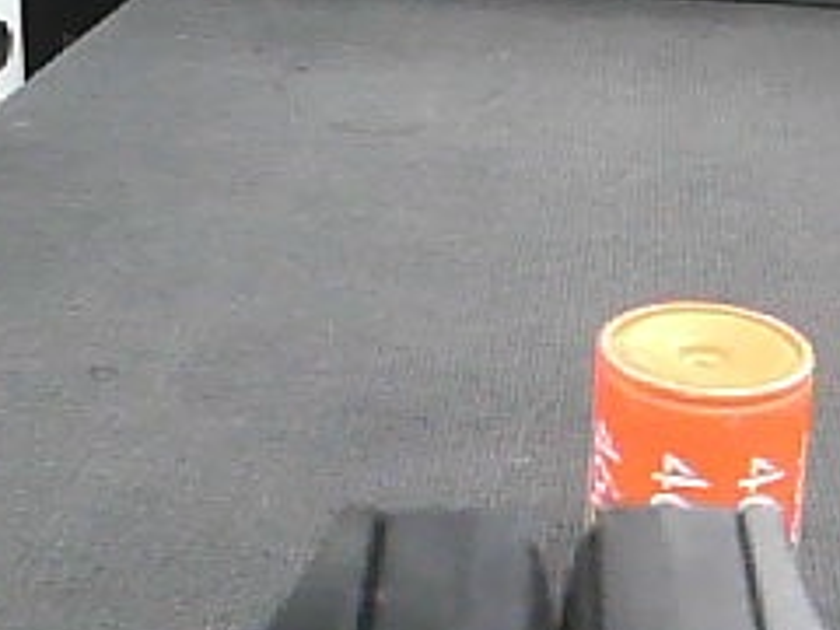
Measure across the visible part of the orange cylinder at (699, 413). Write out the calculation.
Physical span ≈ 4.4 cm
Edge pixels: (592, 402), (811, 426)
Span in the image = √((811 − 592)² + (426 − 402)²) = 220 px
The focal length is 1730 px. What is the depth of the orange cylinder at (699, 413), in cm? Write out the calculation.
Depth = focal length × physical span ÷ span in the image = 1730 × 4.4 ÷ 220 = 34.6 cm
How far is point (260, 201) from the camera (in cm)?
63.4
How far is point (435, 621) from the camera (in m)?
0.094
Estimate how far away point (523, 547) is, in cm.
10.2
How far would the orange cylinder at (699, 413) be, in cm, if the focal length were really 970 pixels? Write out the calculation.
Depth = focal length × physical span ÷ span in the image = 970 × 4.4 ÷ 220 = 19.4 cm
